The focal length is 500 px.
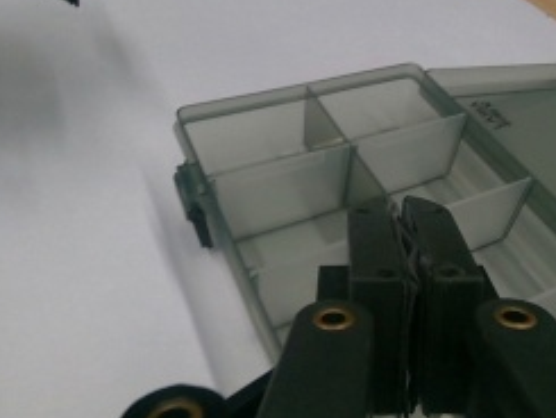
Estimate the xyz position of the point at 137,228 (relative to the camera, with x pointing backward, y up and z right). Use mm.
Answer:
(-242, -9, -64)

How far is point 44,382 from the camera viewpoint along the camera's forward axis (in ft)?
0.635

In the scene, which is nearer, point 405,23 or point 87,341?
point 87,341

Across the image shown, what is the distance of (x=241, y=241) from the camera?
23.3cm

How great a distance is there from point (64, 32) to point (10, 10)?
5.1 cm

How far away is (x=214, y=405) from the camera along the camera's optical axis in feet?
0.197

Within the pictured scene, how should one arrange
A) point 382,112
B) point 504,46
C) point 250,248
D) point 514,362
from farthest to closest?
1. point 504,46
2. point 382,112
3. point 250,248
4. point 514,362

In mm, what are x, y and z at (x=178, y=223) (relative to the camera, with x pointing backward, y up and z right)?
(-243, -7, -46)

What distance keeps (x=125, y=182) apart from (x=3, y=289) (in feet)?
0.235

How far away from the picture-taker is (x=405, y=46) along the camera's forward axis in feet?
1.157

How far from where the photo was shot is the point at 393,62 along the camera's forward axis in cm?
33.8

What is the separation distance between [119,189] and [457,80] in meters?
0.201

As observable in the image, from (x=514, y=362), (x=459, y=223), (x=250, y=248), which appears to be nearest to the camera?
(x=514, y=362)

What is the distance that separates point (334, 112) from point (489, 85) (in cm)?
11.1

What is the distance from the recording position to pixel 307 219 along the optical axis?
241mm

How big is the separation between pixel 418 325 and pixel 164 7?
0.365 meters

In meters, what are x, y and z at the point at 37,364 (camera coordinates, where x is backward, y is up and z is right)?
(-0.198, -0.058, -0.088)

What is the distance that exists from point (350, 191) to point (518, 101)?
0.497 feet

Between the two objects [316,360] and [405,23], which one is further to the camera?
[405,23]

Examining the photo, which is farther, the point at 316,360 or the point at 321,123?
the point at 321,123

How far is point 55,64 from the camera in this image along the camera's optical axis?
0.333 metres

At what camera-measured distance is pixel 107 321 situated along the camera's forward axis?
0.210 meters

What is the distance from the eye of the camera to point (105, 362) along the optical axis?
198mm
